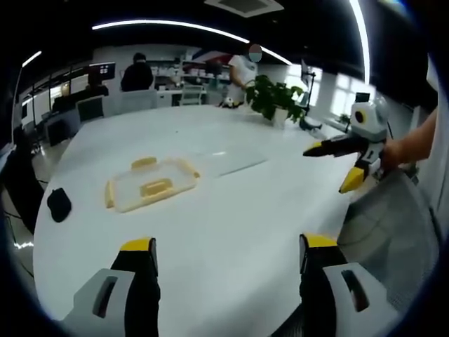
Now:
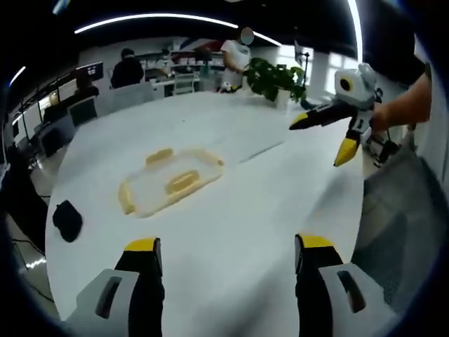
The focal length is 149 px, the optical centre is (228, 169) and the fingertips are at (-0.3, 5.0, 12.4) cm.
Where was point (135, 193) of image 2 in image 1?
[118, 191]
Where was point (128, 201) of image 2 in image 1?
[110, 197]
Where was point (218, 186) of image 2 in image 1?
[191, 195]
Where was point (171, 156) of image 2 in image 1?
[154, 164]
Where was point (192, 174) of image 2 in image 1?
[165, 182]
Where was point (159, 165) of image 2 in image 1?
[142, 170]
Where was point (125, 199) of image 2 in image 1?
[108, 195]
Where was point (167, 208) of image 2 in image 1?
[141, 208]
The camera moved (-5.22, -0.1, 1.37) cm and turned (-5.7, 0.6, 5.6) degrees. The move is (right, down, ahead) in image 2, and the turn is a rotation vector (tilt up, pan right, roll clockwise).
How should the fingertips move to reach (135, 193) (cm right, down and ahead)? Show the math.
Match in image 1: (118, 191)
Lens distortion: too large to triangulate
Estimated depth ≈ 22.6 cm
Right of the camera ≈ -16.4 cm
Down from the camera ≈ 4.2 cm
Offset = (right, down, depth) - fingertips = (-16.4, 4.2, 22.6) - (-0.3, 5.0, 12.4) = (-16.1, -0.8, 10.2) cm
Between the fingers? no
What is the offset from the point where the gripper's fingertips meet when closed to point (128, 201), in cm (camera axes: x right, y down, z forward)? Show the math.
Match in image 1: (110, 197)
Lens distortion: too large to triangulate
Estimated depth ≈ 19.6 cm
Right of the camera ≈ -16.0 cm
Down from the camera ≈ 5.0 cm
Offset = (right, down, depth) - fingertips = (-16.0, 5.0, 19.6) - (-0.3, 5.0, 12.4) = (-15.7, 0.0, 7.2) cm
Between the fingers? no
